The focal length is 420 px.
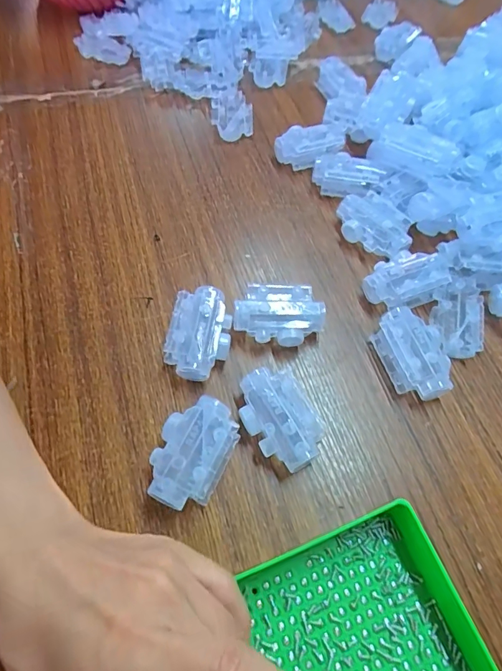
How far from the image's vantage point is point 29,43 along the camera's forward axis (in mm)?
560

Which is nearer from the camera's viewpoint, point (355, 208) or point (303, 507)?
point (303, 507)

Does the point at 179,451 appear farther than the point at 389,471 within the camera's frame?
No

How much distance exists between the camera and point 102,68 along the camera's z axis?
49.1cm

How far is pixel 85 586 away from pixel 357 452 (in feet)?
0.623

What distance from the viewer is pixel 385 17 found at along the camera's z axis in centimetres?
56.8

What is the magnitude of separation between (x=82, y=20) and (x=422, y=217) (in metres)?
0.465

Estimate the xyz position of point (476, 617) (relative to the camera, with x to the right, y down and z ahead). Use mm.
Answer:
(136, 169, 258)

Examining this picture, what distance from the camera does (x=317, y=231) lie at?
0.391 meters

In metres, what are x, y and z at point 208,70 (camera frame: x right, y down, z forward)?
(-0.049, -0.304, 0.475)

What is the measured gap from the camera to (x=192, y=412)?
0.920 ft

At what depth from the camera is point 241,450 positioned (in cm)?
29.8

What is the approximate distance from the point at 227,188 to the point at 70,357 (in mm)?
216

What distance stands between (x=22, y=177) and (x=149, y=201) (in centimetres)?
12.6

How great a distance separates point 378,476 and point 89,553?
18.9 centimetres

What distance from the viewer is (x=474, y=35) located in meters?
0.464

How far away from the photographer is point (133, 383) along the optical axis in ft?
1.024

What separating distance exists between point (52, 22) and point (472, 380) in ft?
2.119

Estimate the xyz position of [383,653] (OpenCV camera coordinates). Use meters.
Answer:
(0.073, 0.174, 0.235)

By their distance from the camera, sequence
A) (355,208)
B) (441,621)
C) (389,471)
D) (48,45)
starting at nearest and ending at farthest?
(441,621) < (389,471) < (355,208) < (48,45)

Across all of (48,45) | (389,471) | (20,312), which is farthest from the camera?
(48,45)

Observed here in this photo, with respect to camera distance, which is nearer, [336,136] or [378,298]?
[378,298]

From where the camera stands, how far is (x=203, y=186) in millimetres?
403
